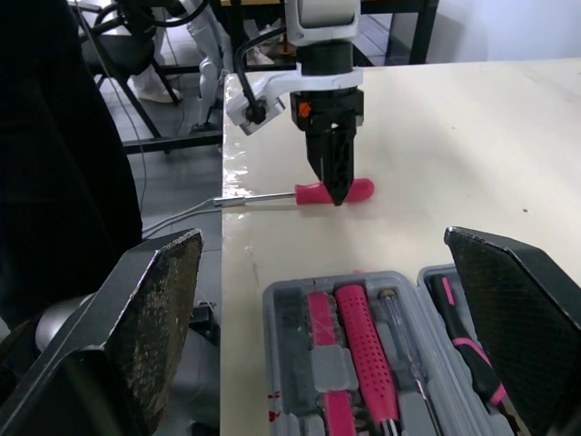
1. From where this photo was taken, how far away is pixel (284, 390) (cm)?
23.0
2. From where this photo was taken, how far away is pixel (332, 391) (cm)?
22.5
3. From where this photo was taken, how far away is pixel (492, 248) (cm)?
7.8
4. From where this photo was taken, how far away is pixel (128, 258) (cm)?
7.1
5. From where this photo was taken, how far away is pixel (300, 25) (cm)?
27.4
6. From where this photo was taken, how far away is pixel (364, 209) (cm)?
37.2
7. what is distance of pixel (253, 109) to the camera
Measure in cm.
29.9
8. What distance is there between pixel (332, 391) and pixel (300, 25) (cm)?
26.6
